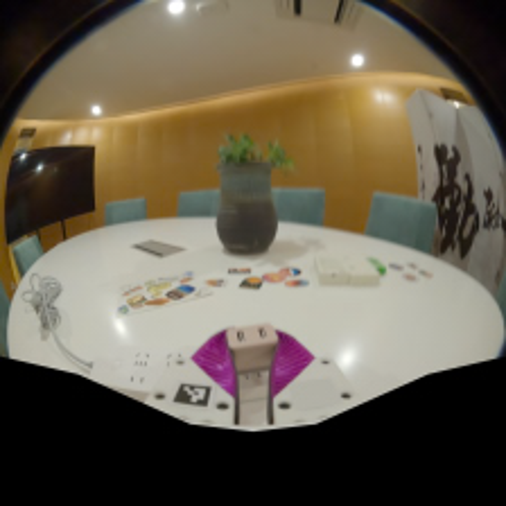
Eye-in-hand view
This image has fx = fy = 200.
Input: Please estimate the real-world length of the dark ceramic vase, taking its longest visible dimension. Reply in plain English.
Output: around 10.2 inches
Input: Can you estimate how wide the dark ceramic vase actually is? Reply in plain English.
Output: Just about 6.5 inches.
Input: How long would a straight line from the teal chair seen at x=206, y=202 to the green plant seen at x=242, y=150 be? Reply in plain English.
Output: They're about 50.4 inches apart.
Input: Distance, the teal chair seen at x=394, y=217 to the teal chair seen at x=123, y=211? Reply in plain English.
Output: roughly 90.3 inches
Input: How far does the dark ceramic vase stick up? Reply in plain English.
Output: I'd say 10.6 inches.
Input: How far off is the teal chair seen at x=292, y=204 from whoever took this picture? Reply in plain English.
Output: 57.9 inches or so.
